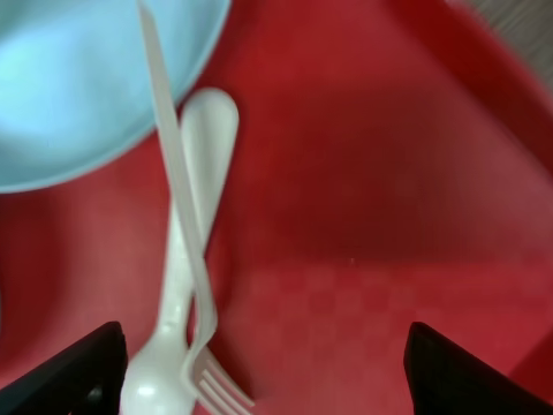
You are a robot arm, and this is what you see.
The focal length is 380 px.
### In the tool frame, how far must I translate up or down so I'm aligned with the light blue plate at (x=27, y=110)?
Up by 1.7 inches.

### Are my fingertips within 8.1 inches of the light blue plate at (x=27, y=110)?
Yes.

